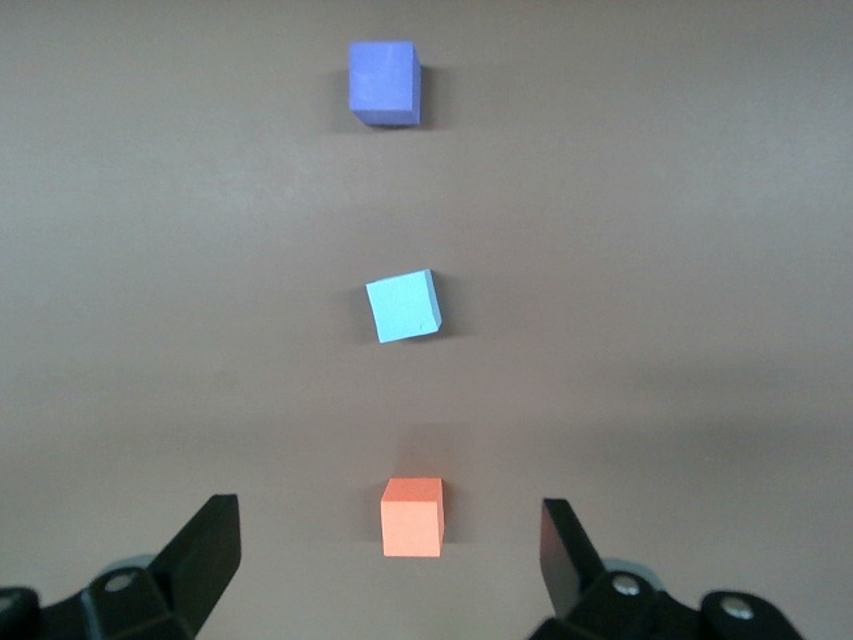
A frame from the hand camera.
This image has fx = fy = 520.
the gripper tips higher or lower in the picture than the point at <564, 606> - Higher
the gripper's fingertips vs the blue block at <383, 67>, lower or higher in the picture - Lower
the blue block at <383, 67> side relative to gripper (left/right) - Left
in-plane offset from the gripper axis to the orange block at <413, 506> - 0.003 meters left, 0.177 meters down
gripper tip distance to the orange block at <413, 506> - 0.401 meters
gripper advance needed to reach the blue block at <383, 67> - 0.343 meters
